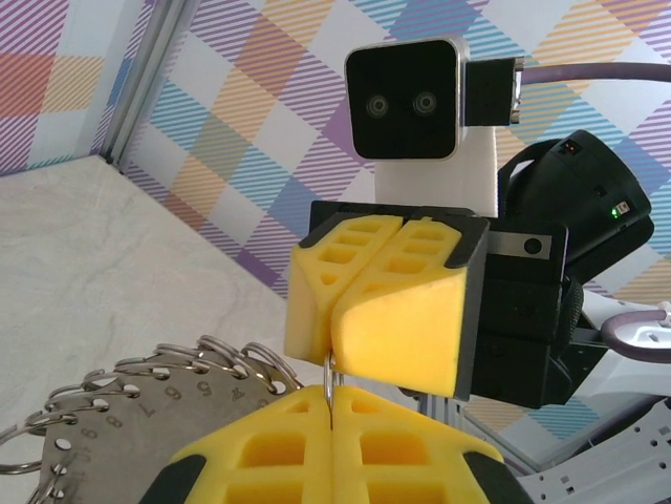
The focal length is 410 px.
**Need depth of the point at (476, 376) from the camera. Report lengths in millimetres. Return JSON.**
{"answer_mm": 154}

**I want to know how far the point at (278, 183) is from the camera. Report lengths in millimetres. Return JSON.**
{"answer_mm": 718}

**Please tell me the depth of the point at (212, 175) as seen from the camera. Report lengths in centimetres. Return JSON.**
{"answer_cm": 74}

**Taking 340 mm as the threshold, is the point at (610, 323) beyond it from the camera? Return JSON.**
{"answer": false}

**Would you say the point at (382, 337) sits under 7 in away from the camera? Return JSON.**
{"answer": true}

